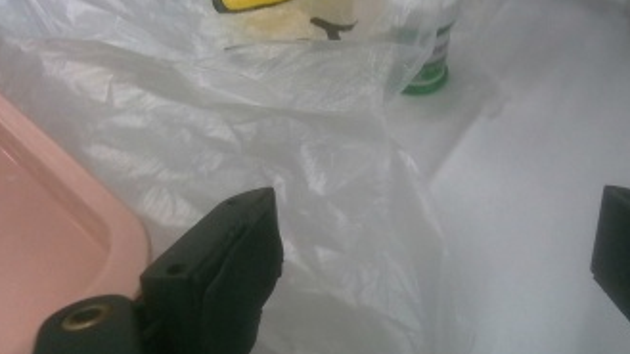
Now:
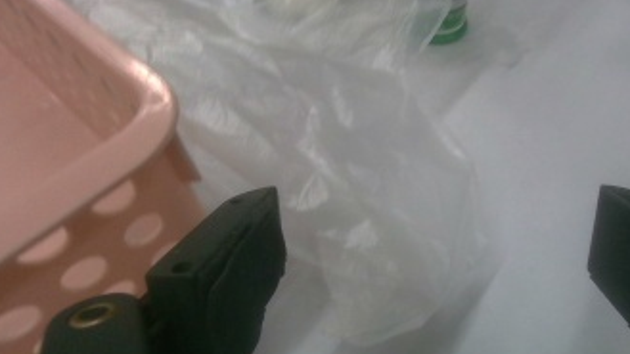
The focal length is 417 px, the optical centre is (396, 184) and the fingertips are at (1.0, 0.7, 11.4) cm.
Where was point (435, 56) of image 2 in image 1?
[416, 108]
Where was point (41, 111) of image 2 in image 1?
[7, 183]
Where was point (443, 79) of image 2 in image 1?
[425, 133]
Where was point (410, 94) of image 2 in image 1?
[393, 141]
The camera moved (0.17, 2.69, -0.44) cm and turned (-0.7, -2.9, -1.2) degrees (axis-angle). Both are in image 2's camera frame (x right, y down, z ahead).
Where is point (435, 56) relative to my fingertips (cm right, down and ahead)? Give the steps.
Same point in image 1: (416, 108)
Lens distortion: small
Corrected for the turn = (416, 108) rotated by (0.7, 2.9, 1.2) degrees = (439, 103)
Disparity in y = 103 - 56 = 47 px
Pixels from centre = 103 - 184 = -81 px
Depth = (focal length * move down - pixels from centre * move ahead) / disparity = (417 * 2.69 - (-81) * (-0.44)) / 47 = (1121.73 - 35.64) / 47 = 1086.09 / 47 = 23.1 cm
Right of the camera = (x - centre x) * depth / focal length = (435 - 396) * 23.1 / 417 = 2.2 cm
Down from the camera = (y - centre y) * depth / focal length = (56 - 184) * 23.1 / 417 = -7.1 cm
Offset = (right, down, depth) - fingertips = (2.2, -7.1, 23.1) - (1.0, 0.7, 11.4) = (1.2, -7.8, 11.7) cm
Between the fingers? no
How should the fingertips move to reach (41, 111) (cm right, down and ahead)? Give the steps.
Same point in image 1: (7, 183)
Lens distortion: small
Corrected for the turn = (7, 183) rotated by (0.7, 2.9, 1.2) degrees = (45, 170)
Disparity in y = 170 - 111 = 59 px
Pixels from centre = 170 - 184 = -14 px
Depth = (focal length * move down - pixels from centre * move ahead) / disparity = (417 * 2.69 - (-14) * (-0.44)) / 59 = (1121.73 - 6.16) / 59 = 1115.57 / 59 = 18.9 cm
Right of the camera: about -16.3 cm
Down from the camera: about -3.3 cm
Offset = (right, down, depth) - fingertips = (-16.3, -3.3, 18.9) - (1.0, 0.7, 11.4) = (-17.3, -4.0, 7.5) cm
Between the fingers? no
